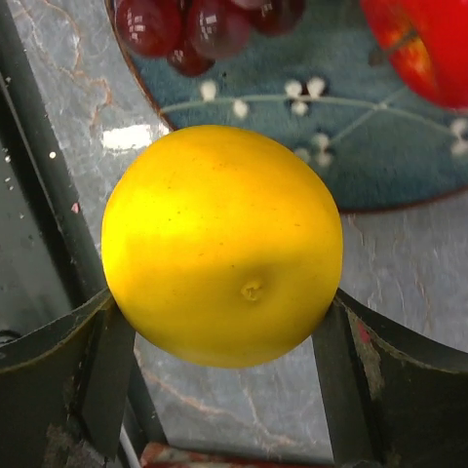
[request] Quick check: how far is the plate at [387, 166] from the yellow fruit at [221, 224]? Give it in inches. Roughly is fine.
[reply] 4 in
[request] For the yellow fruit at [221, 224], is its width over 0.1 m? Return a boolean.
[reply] false
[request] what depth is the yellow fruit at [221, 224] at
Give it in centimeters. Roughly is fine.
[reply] 10 cm
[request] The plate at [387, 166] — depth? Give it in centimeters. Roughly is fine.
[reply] 18 cm
